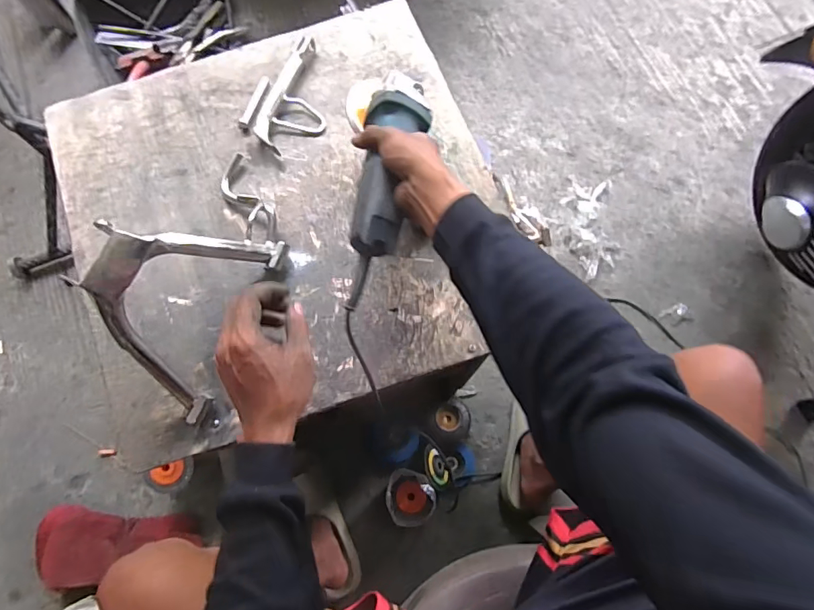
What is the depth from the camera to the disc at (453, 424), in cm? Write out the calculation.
Opposite edges: (451, 399), (451, 444)
Real size across the view ≈ 9.6 cm
Apparent size = 444 - 399 = 45 px
Focal length ≈ 460 px
Depth = focal length × real size / apparent size = 460 × 9.6 / 45 = 98.1 cm
